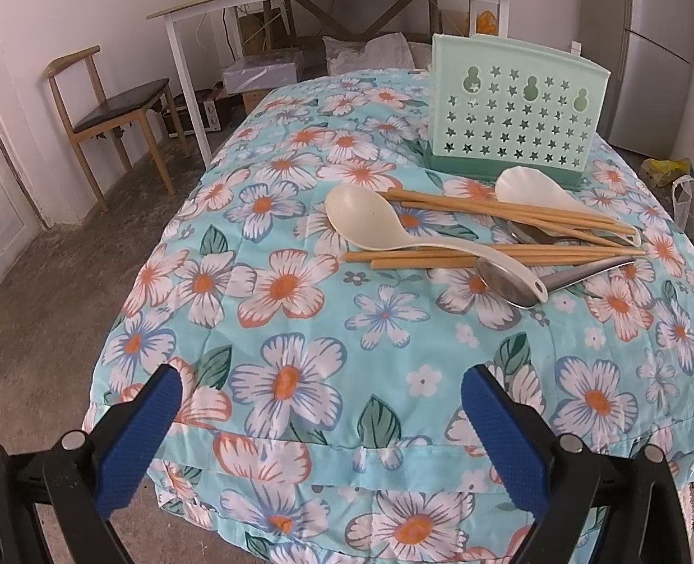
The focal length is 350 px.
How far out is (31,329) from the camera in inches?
30.78

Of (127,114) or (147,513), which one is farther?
(127,114)

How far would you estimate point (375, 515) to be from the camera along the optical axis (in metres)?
0.153

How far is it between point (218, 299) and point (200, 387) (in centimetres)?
6.4

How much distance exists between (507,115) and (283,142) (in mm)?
242

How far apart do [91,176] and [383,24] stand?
1.624m

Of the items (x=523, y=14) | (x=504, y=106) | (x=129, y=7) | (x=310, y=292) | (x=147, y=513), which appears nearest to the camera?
(x=310, y=292)

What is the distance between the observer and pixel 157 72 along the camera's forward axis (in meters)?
1.426

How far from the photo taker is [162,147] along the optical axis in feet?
5.079

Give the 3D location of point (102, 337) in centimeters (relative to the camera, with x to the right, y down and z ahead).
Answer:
(-68.3, 16.1, 78.4)

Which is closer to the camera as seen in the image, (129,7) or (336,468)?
(336,468)

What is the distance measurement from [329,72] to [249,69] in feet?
1.072

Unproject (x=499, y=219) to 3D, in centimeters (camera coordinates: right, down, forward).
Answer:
(12.8, -5.1, 26.6)

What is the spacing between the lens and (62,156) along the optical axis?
0.994 meters

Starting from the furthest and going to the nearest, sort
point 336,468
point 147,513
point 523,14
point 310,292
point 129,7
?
point 523,14
point 129,7
point 147,513
point 310,292
point 336,468

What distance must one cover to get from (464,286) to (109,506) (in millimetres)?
219

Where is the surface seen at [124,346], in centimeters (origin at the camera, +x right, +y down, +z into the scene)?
(-15.4, 4.6, 20.1)

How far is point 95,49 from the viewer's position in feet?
3.082

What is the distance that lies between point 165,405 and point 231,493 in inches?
4.59

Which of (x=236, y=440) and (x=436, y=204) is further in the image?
(x=436, y=204)

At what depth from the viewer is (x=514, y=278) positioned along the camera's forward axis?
21.3 centimetres

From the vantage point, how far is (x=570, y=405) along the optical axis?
162mm

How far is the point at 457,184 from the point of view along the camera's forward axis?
281 mm
